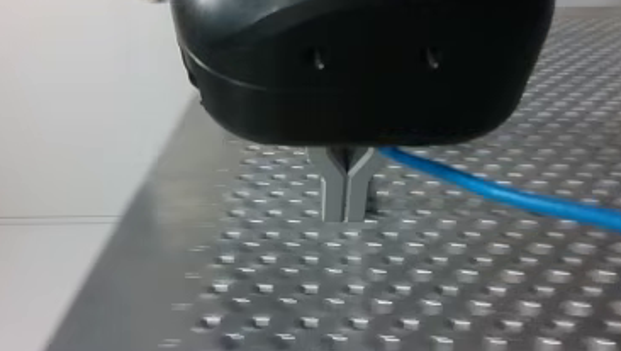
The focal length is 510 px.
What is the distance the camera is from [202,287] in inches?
8.97

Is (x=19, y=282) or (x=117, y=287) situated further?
(x=19, y=282)

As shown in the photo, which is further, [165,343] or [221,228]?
[221,228]

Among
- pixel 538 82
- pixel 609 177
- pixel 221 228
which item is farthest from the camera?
pixel 538 82

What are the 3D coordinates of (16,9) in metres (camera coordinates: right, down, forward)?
(-0.658, -0.372, 1.157)

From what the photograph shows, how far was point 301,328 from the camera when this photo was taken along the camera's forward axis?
0.674 feet

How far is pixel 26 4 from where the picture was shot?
1.150m

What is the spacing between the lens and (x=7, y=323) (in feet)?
3.746

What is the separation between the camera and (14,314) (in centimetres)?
116.2

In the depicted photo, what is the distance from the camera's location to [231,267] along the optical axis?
0.240 meters

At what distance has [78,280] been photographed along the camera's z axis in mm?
1256

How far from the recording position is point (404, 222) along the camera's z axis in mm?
269

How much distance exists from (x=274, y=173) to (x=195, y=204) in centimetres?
5.3

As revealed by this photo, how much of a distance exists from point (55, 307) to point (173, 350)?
3.753ft

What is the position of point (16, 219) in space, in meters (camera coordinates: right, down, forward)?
(-0.833, 0.125, 1.457)

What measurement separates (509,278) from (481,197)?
6.5 centimetres

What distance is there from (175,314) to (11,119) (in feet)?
4.302

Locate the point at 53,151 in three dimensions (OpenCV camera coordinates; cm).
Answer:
(-67.1, -6.2, 134.7)

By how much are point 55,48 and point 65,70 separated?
0.177 ft

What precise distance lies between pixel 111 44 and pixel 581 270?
1.173 meters

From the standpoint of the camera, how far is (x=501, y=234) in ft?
0.846

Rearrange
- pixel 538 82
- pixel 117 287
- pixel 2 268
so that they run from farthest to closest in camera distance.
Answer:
pixel 2 268 → pixel 538 82 → pixel 117 287

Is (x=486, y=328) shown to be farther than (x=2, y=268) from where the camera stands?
No
